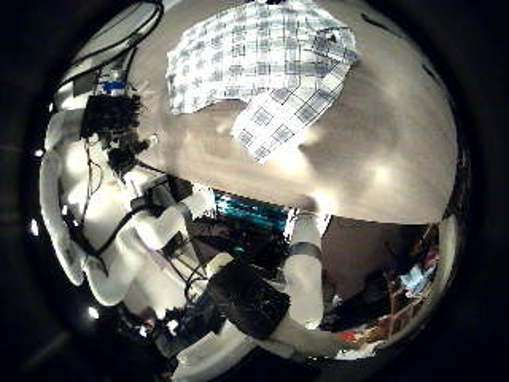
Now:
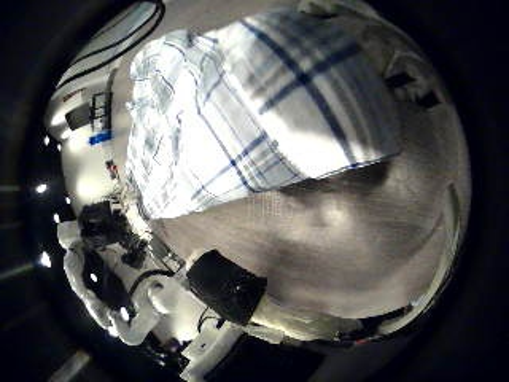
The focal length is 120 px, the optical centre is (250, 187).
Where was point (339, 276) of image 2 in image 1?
[349, 112]
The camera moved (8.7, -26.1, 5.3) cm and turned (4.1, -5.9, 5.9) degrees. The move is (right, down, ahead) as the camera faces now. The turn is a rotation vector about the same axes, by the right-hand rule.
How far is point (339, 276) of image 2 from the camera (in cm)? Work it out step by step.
Same point in image 1: (349, 112)
Lens distortion: too large to triangulate
Depth by eye ≈ 10.0 cm
